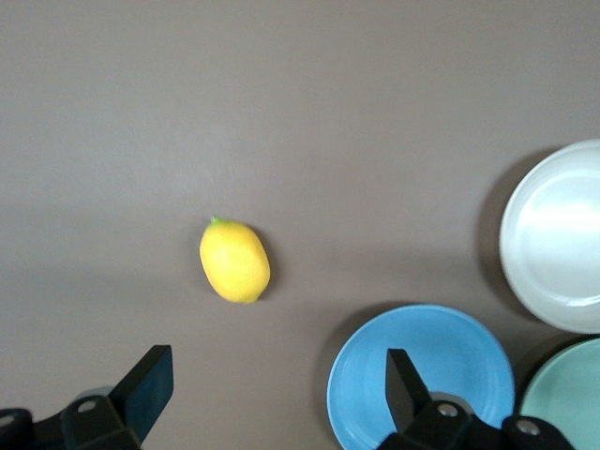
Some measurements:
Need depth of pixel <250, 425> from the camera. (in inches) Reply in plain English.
Pixel <250, 425> lies at roughly 16.3 inches from the camera.
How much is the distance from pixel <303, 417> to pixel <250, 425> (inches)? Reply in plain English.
The distance from pixel <303, 417> to pixel <250, 425> is 2.4 inches.
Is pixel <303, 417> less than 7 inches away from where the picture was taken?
No.
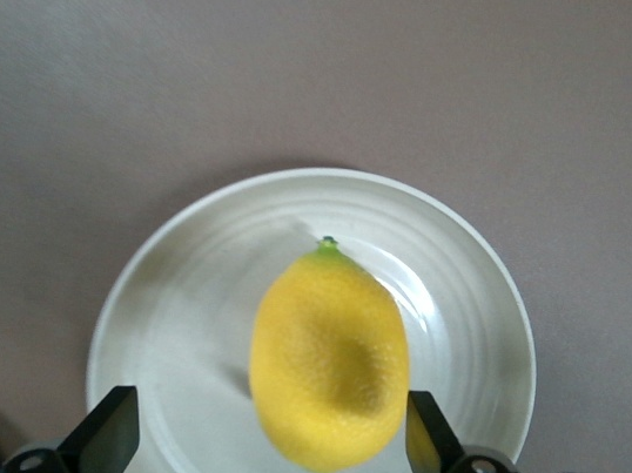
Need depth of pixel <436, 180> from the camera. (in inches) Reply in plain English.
Pixel <436, 180> lies at roughly 8.6 inches from the camera.
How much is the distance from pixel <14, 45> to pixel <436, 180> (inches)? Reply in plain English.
The distance from pixel <14, 45> to pixel <436, 180> is 7.8 inches.
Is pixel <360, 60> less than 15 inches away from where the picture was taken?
Yes.
